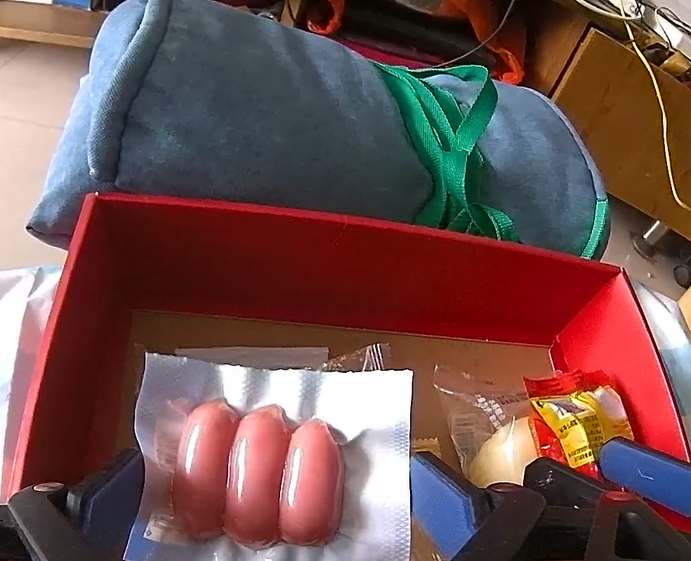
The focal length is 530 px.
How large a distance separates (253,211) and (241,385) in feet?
0.292

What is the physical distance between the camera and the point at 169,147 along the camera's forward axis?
21.9cm

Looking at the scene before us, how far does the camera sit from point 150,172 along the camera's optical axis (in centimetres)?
21.8

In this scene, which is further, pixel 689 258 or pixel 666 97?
pixel 689 258

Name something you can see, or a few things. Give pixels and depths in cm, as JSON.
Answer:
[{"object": "red box", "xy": [338, 267], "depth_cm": 24.8}, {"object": "sausage pack", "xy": [261, 477], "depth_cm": 13.4}]

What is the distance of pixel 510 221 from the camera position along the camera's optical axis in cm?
30.2

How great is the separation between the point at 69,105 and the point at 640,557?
2.975 feet

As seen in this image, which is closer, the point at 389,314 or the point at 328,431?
the point at 328,431

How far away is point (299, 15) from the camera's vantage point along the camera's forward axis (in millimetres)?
700

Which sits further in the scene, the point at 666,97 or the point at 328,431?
the point at 666,97

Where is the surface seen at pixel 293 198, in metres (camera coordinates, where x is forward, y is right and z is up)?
(0.249, -0.024, 0.039)

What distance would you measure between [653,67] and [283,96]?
2.091 ft

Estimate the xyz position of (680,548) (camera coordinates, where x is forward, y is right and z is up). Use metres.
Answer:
(0.069, 0.061, -0.044)

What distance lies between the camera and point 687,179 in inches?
28.53

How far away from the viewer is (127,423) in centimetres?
21.2

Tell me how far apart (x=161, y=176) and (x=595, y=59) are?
0.669 m

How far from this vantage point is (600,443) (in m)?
0.196

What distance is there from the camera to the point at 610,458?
0.596ft
